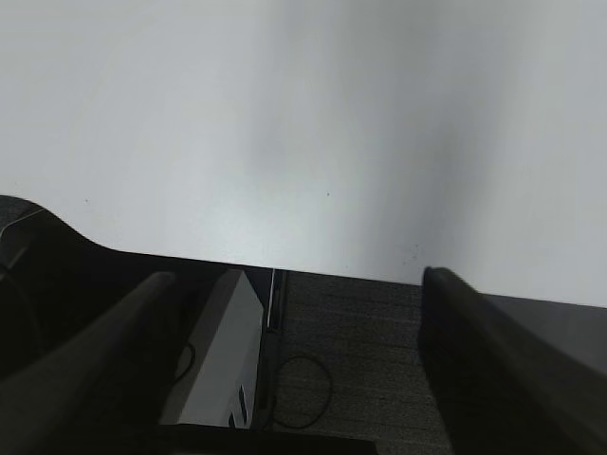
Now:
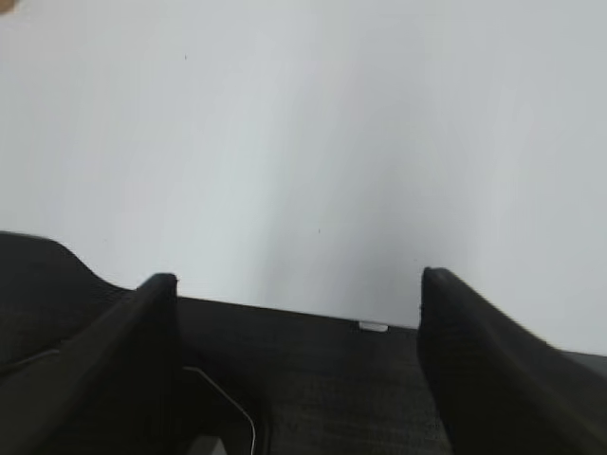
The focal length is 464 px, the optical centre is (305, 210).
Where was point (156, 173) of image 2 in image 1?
[133, 121]
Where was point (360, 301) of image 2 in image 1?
[375, 264]
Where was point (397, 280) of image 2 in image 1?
[418, 242]
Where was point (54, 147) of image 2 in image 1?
[3, 88]
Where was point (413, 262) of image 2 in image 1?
[438, 222]
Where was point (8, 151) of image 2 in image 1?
out of view
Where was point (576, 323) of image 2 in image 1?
out of view
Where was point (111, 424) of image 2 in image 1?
on the gripper
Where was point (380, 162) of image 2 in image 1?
[409, 101]
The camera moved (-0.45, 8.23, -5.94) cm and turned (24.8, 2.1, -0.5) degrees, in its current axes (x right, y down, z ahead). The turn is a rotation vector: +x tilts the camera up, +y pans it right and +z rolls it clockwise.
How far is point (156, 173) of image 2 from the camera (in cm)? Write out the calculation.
Match in image 1: (133, 121)
Lens distortion: small
With the camera's turn undone = (133, 121) rotated by (-24.8, -2.1, 0.5) degrees = (111, 324)
Disparity in y = 324 - 173 = 151 px
Pixels from centre = 324 - 210 = 114 px
Depth = (focal length × move down - pixels from centre × move ahead) / disparity = (464 × 8.23 - 114 × (-5.94)) / 151 = (3818.72 - (-677.16)) / 151 = 4495.88 / 151 = 29.8 cm
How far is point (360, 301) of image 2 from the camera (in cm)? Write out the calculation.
Match in image 1: (375, 264)
Lens distortion: small
With the camera's turn undone = (375, 264) rotated by (-24.8, -2.1, 0.5) degrees = (366, 493)
Disparity in y = 493 - 301 = 192 px
Pixels from centre = 493 - 210 = 283 px
Depth = (focal length × move down - pixels from centre × move ahead) / disparity = (464 × 8.23 - 283 × (-5.94)) / 192 = (3818.72 - (-1681.02)) / 192 = 5499.74 / 192 = 28.6 cm
